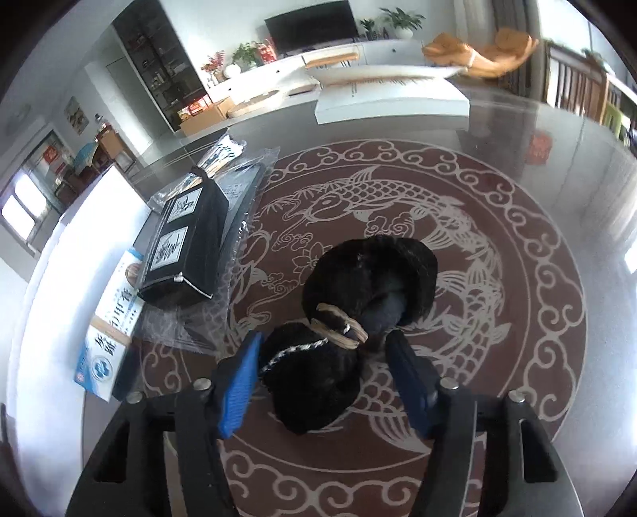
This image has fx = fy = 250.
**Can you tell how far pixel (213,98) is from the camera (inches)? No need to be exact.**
It's roughly 86 inches from the lens.

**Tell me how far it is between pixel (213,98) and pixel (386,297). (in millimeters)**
They're about 3253 millimeters apart.

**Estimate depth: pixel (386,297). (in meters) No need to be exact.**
0.11 meters from the camera.

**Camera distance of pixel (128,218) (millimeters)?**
About 258 millimeters from the camera.

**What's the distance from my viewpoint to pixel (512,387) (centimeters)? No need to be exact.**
I'd say 9 centimeters.

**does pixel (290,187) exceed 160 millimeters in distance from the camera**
Yes

